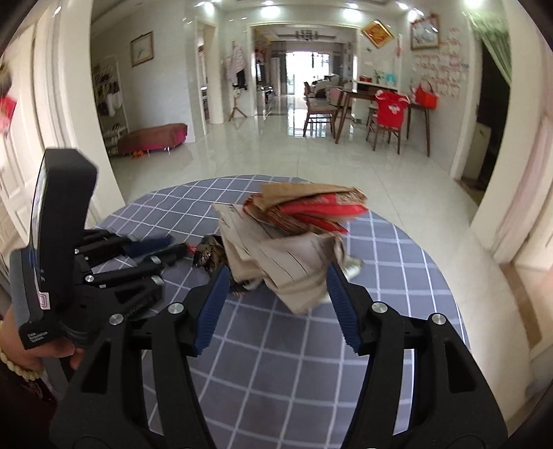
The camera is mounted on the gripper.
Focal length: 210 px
Where along the depth axis is the crumpled paper bag @ <287, 263>, counting from the camera?
1) 24 centimetres
2) 17 centimetres
3) 36 centimetres
=> 2
Which is nearest the camera out of the surface at <277, 120> and the surface at <305, 159>?
1) the surface at <305, 159>
2) the surface at <277, 120>
=> 1
How do the surface at <388, 149> and the surface at <299, 331> compare, which is closer to the camera?
1) the surface at <388, 149>
2) the surface at <299, 331>
=> 2
Which has the larger distance to the camera, the surface at <367, 43> or the surface at <426, 113>?
1) the surface at <367, 43>
2) the surface at <426, 113>
=> 1
Camera-to-surface at <163, 97> range?
1) 79 centimetres
2) 140 centimetres
3) 431 centimetres
4) 245 centimetres
=> 4
